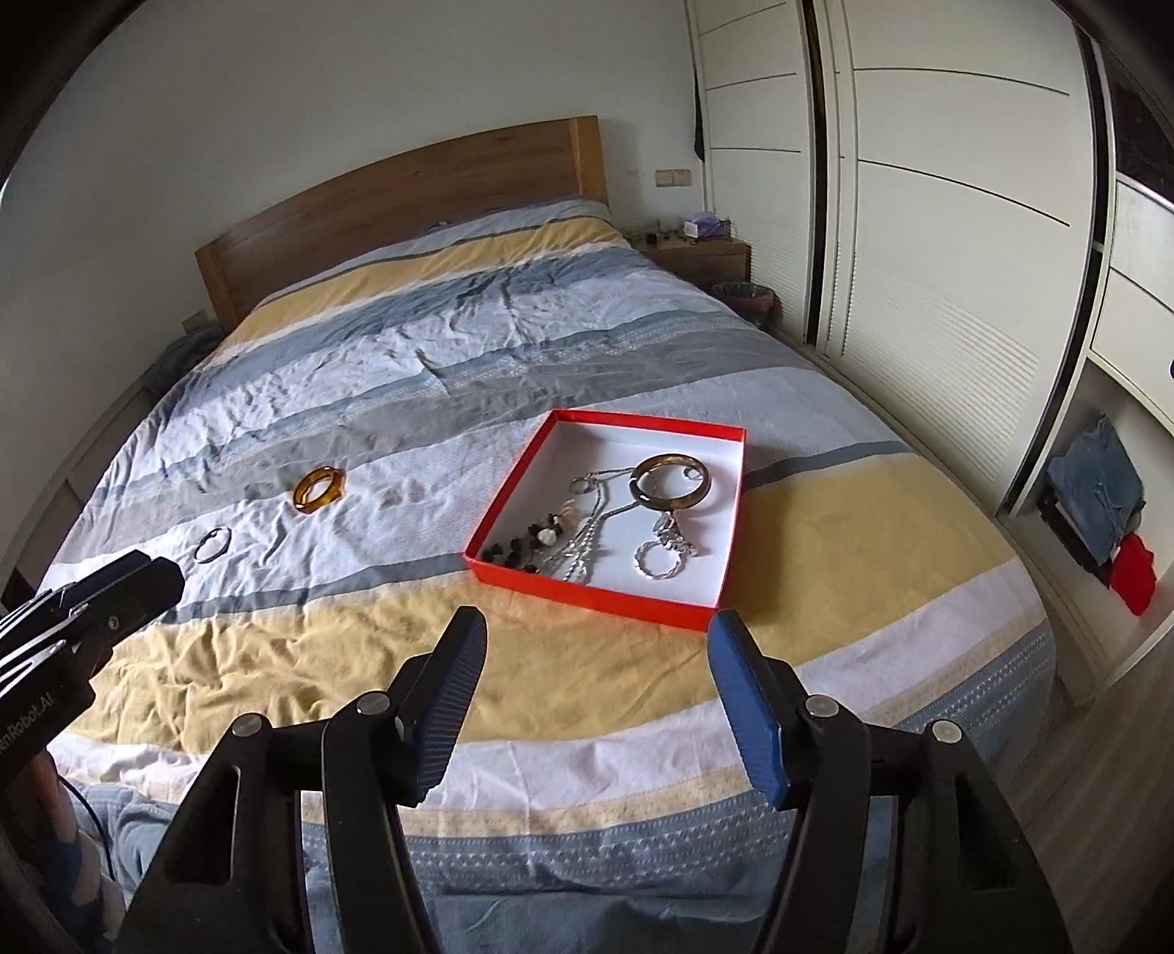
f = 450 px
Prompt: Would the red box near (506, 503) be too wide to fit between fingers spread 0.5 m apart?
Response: No

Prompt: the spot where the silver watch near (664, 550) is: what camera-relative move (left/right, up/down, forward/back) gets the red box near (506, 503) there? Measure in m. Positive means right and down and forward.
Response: (0.140, 0.040, -0.031)

